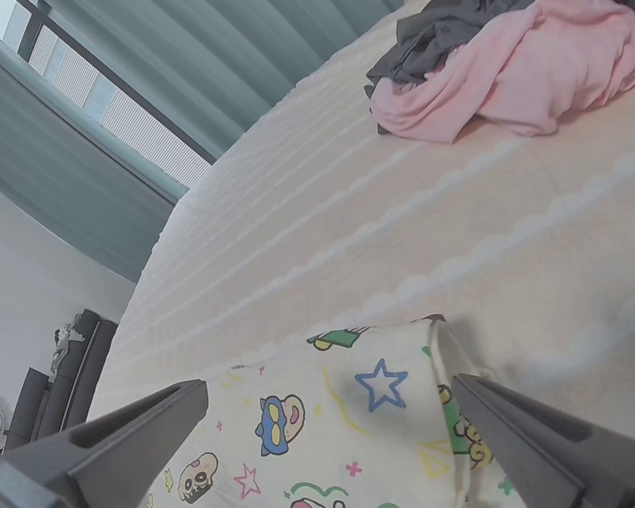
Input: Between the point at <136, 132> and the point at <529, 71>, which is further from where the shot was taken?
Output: the point at <136, 132>
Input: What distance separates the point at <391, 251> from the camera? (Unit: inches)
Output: about 8.2 inches
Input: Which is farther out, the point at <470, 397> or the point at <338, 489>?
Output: the point at <338, 489>
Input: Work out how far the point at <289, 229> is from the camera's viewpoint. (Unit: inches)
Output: about 13.5 inches
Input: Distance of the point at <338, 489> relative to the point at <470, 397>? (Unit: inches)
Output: about 3.5 inches
